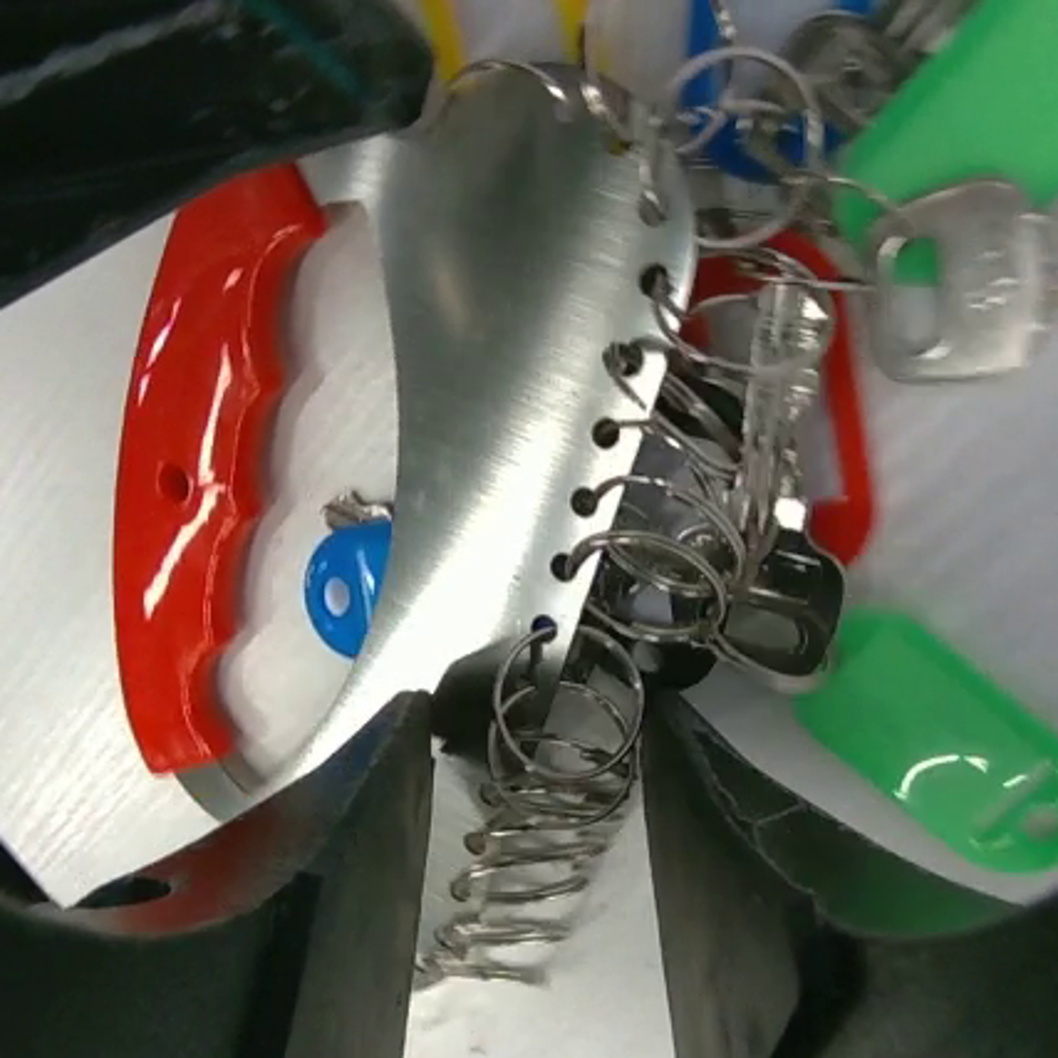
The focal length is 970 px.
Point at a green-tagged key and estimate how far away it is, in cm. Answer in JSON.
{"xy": [905, 712], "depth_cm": 13.5}
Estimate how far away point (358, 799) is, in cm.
9.7
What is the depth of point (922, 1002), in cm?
4.6
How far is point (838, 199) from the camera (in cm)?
12.1
